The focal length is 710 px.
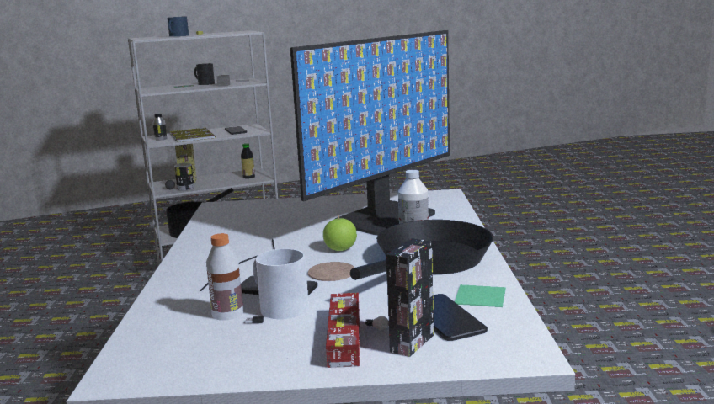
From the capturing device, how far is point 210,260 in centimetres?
121.8

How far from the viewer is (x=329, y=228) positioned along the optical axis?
1.523 meters

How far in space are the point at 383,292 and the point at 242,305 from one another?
0.261 metres

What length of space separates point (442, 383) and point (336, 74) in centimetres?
77.9

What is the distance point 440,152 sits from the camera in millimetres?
1874

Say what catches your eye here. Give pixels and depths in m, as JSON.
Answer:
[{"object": "mug", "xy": [281, 283], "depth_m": 1.213}, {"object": "monitor", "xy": [370, 116], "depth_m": 1.653}, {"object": "bottle", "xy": [412, 199], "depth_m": 1.582}]

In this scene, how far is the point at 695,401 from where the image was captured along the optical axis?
2.141 m

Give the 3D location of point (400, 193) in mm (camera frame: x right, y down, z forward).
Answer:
(97, -20, 1596)

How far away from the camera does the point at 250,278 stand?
1.400 m

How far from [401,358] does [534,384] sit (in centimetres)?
19.7

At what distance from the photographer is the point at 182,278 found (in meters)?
1.440

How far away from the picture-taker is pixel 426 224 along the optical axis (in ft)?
5.186

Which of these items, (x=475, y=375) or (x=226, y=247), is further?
(x=226, y=247)

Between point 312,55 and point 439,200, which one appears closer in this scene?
point 312,55

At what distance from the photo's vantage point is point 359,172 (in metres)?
1.658

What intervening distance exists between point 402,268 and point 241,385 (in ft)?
0.945

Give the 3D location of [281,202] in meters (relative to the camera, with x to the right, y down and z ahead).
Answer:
(-0.206, 0.001, 1.944)

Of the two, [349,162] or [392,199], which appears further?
[392,199]
